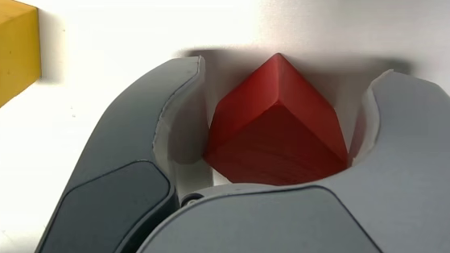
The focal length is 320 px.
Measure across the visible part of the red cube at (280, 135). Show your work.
Physical size ≈ 5.4 cm
Edges: (229, 180), (324, 98)
Size in pixels = √((324 − 229)² + (180 − 98)²) = 125 px
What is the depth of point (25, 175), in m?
0.220
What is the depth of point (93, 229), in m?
0.063
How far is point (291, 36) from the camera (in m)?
0.132
